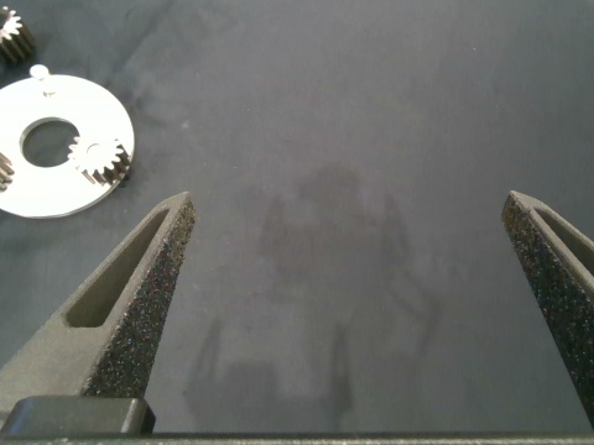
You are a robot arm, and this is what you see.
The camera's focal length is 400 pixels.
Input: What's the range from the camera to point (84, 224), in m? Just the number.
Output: 0.351
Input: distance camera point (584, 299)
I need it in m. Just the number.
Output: 0.084
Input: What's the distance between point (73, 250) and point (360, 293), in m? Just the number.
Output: 0.249
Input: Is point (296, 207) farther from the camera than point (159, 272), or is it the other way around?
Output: point (296, 207)
